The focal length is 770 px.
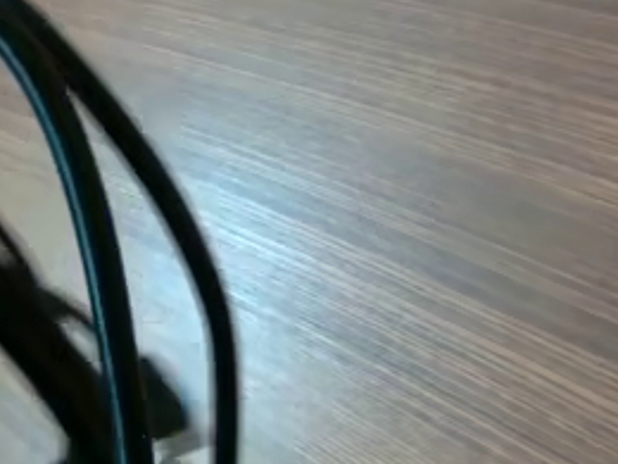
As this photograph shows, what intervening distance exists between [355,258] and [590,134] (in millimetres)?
105

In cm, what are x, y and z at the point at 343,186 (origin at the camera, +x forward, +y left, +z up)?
(37.5, -1.4, 2.1)

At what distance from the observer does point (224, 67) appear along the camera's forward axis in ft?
1.41

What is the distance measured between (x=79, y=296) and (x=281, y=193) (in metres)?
0.12

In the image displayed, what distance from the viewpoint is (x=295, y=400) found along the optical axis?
1.104 feet

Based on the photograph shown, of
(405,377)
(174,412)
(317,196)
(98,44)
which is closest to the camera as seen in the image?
(405,377)

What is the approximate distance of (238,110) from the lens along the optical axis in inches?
16.35

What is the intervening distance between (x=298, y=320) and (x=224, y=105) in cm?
13.2

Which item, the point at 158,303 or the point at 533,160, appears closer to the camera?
the point at 533,160

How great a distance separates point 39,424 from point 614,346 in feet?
0.85

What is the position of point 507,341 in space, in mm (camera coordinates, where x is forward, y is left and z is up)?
(322, -75, -43)

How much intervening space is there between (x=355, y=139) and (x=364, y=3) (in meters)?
0.08

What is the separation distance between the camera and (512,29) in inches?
15.09

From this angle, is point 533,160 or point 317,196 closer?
point 533,160

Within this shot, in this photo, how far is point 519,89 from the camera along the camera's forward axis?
36.9cm

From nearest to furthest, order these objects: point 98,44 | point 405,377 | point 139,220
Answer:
point 405,377, point 139,220, point 98,44

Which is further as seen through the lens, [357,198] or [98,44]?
[98,44]

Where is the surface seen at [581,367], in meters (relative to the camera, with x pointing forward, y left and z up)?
(0.310, -0.098, -0.051)

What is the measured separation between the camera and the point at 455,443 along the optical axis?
1.019ft

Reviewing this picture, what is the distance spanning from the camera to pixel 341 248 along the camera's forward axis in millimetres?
362

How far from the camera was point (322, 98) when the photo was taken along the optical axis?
0.40 meters

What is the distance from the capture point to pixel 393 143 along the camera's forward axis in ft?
1.24

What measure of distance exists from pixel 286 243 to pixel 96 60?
0.624 ft
